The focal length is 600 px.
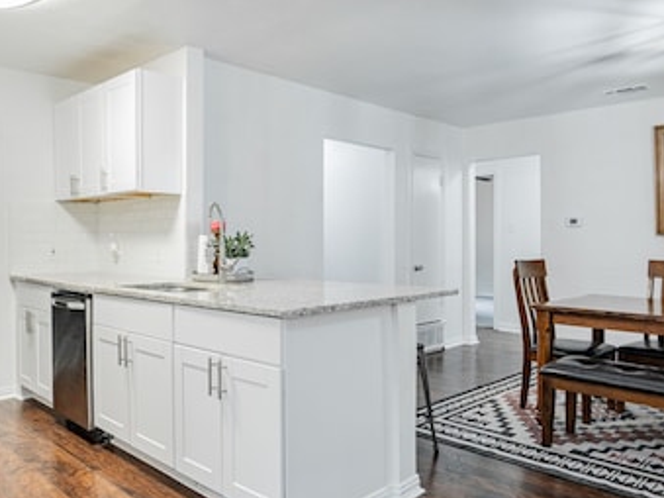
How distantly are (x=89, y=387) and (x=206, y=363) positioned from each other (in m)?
1.21

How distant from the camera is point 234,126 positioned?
4.31 meters

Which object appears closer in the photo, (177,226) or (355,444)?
(355,444)

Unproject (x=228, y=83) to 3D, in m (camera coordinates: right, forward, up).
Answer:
(-0.72, 4.27, 1.17)

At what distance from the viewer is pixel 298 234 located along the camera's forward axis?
472 cm

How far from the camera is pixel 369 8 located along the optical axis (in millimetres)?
3180

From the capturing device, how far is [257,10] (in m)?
3.24

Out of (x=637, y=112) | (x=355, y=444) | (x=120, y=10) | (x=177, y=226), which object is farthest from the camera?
(x=637, y=112)

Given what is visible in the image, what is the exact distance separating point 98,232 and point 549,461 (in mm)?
3715

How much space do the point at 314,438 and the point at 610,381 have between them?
5.11ft

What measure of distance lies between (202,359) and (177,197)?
66.4 inches

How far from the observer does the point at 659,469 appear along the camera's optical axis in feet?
9.28

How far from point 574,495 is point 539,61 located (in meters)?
2.78

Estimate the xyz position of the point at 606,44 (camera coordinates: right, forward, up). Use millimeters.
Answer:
(1701, 3614, 1268)

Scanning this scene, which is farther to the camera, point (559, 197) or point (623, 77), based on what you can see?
point (559, 197)

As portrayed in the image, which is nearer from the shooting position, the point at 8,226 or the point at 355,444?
the point at 355,444

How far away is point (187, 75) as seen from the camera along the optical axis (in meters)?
3.87

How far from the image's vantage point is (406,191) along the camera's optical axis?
18.6ft

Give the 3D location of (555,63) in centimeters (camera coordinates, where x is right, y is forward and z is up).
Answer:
(155, 405, 128)

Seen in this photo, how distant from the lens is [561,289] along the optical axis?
18.5 ft

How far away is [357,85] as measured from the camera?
470cm

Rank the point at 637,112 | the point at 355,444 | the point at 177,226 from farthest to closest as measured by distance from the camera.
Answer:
1. the point at 637,112
2. the point at 177,226
3. the point at 355,444

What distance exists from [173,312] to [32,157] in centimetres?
251
